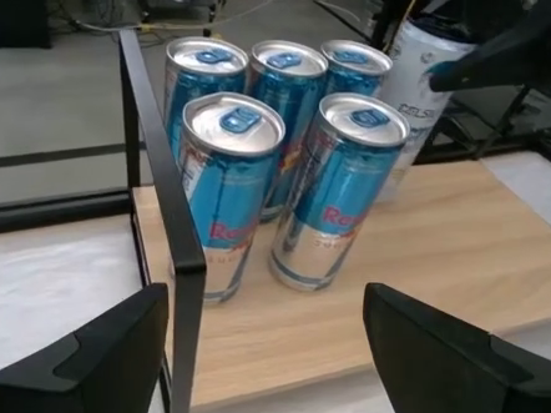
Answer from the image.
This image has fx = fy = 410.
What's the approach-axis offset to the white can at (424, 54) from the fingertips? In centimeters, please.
roughly 20.4 cm
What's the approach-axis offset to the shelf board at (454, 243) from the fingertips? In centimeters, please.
roughly 23.6 cm
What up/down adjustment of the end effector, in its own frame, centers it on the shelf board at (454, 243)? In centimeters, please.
7.9 cm down
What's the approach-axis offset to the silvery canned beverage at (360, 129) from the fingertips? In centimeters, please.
roughly 12.2 cm
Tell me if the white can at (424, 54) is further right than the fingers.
yep
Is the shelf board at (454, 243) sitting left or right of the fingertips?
right
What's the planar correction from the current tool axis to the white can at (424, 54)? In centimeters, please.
12.5 cm right and 7.4 cm up
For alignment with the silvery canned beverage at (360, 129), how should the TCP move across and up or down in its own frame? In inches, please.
2.4 in right and 1.3 in up
